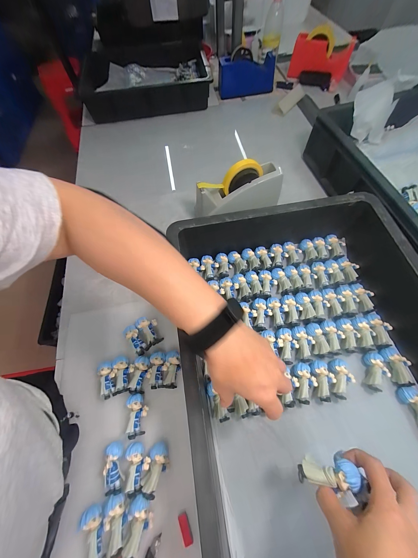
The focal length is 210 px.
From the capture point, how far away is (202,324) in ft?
0.598

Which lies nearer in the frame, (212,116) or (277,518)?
(277,518)

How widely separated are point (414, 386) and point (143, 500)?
1.520 feet

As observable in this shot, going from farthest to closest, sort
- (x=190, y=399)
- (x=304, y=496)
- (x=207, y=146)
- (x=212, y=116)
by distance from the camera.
(x=207, y=146) → (x=212, y=116) → (x=304, y=496) → (x=190, y=399)

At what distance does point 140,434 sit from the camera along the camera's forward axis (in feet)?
1.131

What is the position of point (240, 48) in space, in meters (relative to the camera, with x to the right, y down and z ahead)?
(0.109, -0.803, 0.722)

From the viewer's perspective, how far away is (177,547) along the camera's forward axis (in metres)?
0.290

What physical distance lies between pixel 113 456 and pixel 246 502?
0.690ft

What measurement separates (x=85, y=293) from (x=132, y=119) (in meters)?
0.666

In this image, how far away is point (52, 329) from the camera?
1128mm

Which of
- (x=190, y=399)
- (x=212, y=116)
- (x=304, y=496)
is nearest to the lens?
(x=190, y=399)

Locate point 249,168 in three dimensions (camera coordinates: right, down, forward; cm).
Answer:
(9.0, -24.3, 45.7)

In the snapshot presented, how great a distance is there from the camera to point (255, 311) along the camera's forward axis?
413mm

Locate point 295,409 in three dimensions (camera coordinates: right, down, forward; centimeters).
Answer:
(15.1, 22.6, 36.0)

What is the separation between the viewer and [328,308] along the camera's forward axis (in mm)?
419

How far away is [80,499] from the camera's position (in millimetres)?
321

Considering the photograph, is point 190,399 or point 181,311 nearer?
point 181,311

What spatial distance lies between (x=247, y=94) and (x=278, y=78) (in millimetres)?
163

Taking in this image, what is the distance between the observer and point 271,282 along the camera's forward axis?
43.6 cm

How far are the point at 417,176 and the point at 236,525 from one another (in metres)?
0.792

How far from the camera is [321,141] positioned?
556 mm

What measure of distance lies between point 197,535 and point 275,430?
0.587ft

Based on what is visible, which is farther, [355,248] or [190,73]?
[190,73]
